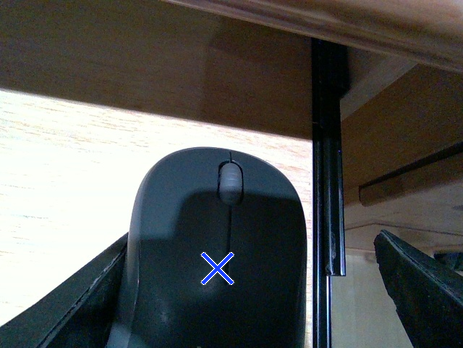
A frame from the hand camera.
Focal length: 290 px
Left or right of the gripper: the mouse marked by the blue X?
left
